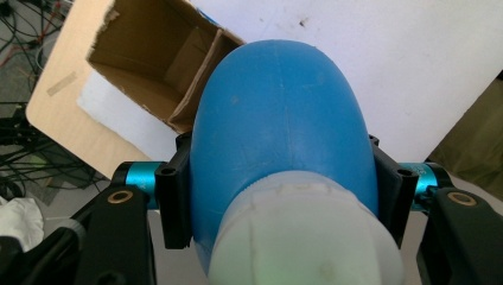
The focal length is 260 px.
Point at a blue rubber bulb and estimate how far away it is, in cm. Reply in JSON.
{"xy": [280, 122], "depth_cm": 8.1}
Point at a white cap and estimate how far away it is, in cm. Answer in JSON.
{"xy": [303, 236], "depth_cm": 5.3}
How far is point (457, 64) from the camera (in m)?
0.348
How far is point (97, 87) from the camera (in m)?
0.419
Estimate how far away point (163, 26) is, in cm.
31.0
